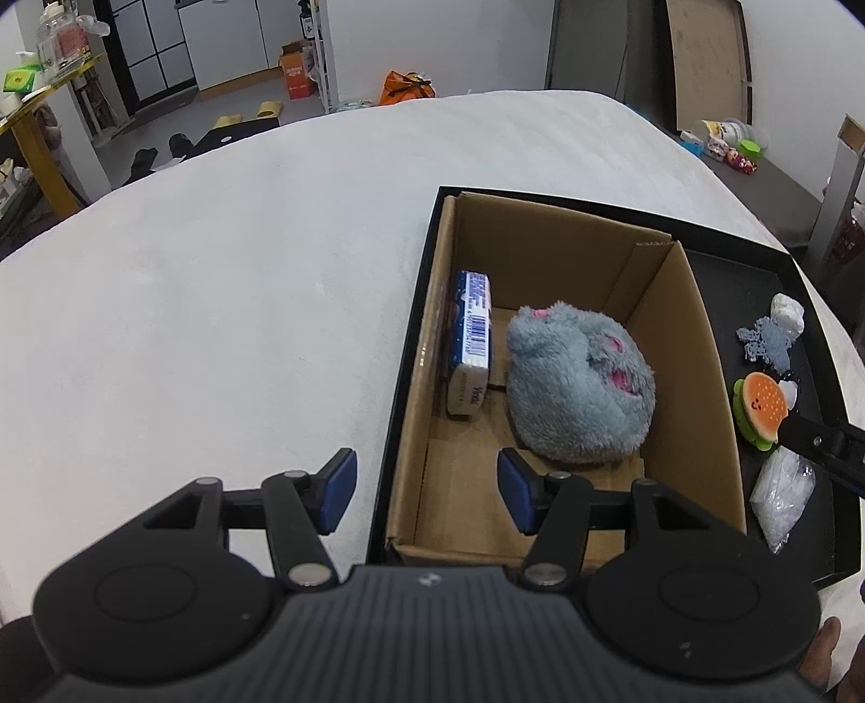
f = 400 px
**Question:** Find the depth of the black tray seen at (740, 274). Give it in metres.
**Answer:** About 0.301 metres.

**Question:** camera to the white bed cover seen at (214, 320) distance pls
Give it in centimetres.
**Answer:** Approximately 28.7 centimetres.

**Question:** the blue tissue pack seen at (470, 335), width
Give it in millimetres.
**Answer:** It measures about 19 millimetres.

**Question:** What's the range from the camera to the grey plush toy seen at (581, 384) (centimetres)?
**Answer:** Estimated at 17.4 centimetres.

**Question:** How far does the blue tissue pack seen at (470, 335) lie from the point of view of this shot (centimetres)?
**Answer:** Maybe 19.3 centimetres.

